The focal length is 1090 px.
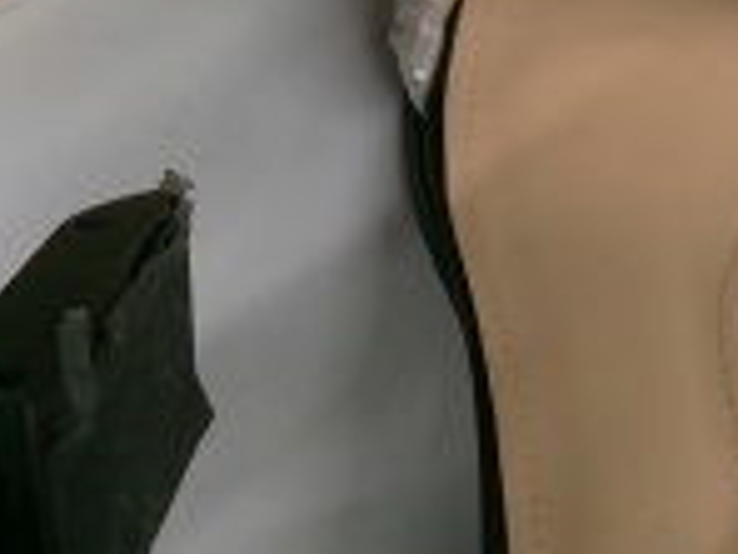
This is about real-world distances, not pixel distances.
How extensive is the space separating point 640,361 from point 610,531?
0.028 m

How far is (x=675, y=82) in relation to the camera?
0.192 metres

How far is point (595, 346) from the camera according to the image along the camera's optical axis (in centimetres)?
17.2

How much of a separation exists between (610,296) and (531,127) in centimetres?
3.4

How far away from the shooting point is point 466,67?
190mm

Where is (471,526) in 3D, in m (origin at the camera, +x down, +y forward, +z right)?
(0.044, 0.196, 0.019)

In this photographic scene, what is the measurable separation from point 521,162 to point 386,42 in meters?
0.042

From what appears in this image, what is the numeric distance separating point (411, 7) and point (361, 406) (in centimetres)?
7.2

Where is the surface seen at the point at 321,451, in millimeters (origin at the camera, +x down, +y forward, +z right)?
(31, 195, -8)

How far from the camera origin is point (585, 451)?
16.3cm

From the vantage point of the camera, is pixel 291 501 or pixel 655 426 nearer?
pixel 655 426

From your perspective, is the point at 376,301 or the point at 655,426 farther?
the point at 376,301

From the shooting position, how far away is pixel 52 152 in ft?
0.661

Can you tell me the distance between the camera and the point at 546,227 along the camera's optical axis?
0.182 metres

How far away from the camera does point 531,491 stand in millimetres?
160

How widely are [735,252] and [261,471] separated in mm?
91

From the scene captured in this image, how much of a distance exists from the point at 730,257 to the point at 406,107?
0.216 feet

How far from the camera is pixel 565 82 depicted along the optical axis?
0.191 m

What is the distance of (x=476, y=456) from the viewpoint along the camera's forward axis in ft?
0.649

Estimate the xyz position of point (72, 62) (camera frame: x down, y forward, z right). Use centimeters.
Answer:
(-4.1, 20.5, -5.6)
